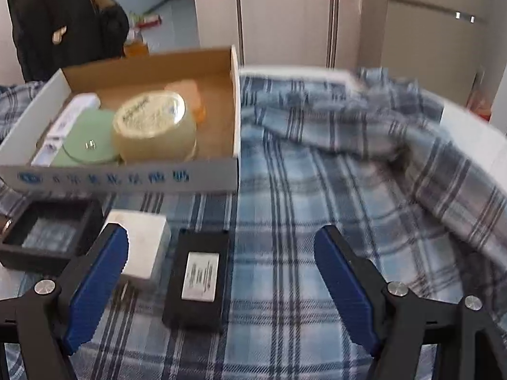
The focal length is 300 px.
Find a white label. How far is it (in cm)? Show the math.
Position in the image: (198, 278)
Edges: (184, 274), (217, 278)
Size in the image = sqrt((217 - 184)**2 + (278 - 274)**2) = 33 px
True size ~ 1.9 cm
Depth = focal length * true size / size in the image = 300 * 1.9 / 33 = 17.3 cm
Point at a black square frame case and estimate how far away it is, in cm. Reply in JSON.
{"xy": [48, 235], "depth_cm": 20.6}
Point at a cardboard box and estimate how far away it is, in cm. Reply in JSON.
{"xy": [237, 117], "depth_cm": 23.4}
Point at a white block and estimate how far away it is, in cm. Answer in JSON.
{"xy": [146, 247], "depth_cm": 17.6}
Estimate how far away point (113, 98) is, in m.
0.348
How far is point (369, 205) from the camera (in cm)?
20.6
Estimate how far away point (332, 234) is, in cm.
10.1
